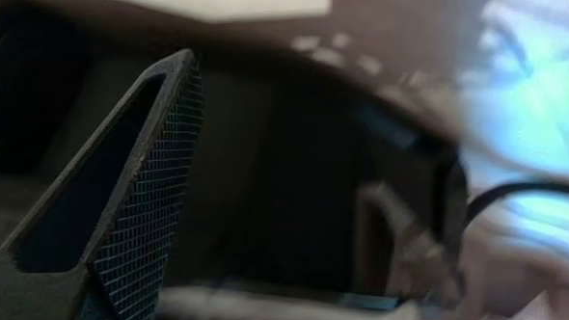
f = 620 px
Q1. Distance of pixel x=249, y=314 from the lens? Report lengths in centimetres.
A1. Approximately 54.5 centimetres.

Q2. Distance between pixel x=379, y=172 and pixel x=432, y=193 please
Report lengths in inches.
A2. Approximately 5.0 inches.

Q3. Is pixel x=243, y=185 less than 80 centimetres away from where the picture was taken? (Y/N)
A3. Y.

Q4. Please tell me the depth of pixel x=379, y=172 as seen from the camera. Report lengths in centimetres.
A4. Approximately 69.1 centimetres.

